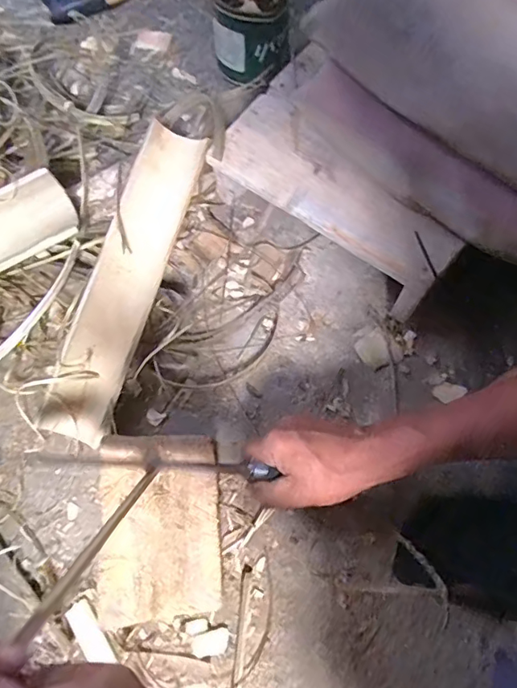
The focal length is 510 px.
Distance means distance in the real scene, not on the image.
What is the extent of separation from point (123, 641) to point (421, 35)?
65.5 centimetres

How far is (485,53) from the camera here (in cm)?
49.4

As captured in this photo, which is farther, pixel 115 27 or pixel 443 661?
pixel 115 27

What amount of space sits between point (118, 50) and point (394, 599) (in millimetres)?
747

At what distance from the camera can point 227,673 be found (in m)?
0.48

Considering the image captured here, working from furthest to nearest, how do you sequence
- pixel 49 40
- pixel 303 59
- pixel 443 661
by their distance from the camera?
pixel 49 40
pixel 303 59
pixel 443 661

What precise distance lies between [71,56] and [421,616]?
780 mm

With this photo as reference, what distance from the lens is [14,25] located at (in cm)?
68.0

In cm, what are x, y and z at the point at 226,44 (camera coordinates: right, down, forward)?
(-4.0, -36.9, 61.4)

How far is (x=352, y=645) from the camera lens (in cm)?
49.3

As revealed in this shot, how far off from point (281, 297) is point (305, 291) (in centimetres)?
3.6

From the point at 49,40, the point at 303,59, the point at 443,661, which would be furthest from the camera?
the point at 49,40

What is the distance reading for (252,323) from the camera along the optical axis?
0.58 metres

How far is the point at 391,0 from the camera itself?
0.51 meters

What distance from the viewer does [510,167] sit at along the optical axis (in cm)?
46.0

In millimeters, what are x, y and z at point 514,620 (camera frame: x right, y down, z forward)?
(237, 256, 480)

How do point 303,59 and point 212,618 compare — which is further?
point 303,59

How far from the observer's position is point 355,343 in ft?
1.87

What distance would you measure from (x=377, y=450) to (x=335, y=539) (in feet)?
0.50

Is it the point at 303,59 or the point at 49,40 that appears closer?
the point at 303,59

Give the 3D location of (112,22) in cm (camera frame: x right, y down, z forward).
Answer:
(-20.2, -44.5, 68.5)

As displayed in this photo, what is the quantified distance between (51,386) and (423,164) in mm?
429

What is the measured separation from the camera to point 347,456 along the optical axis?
41.8cm
